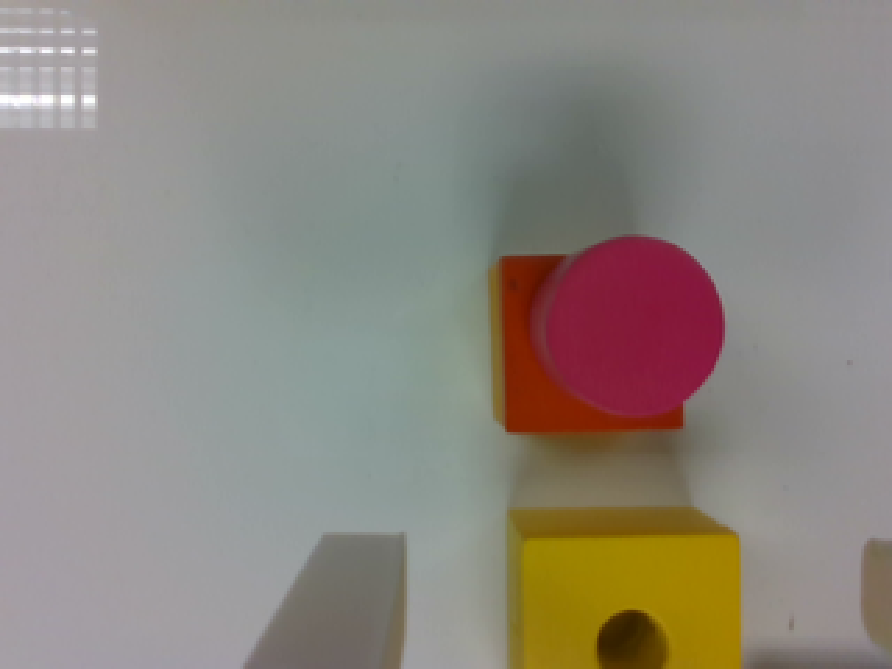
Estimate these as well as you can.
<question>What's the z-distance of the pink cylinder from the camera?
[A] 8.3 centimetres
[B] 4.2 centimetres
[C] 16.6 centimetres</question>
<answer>C</answer>
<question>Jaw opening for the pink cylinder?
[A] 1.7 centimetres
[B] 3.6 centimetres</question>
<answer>B</answer>
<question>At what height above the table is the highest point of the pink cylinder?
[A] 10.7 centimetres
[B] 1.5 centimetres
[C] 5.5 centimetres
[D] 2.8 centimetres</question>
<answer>C</answer>
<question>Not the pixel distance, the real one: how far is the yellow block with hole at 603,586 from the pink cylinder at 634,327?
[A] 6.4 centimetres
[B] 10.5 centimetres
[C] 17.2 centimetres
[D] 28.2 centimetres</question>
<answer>A</answer>
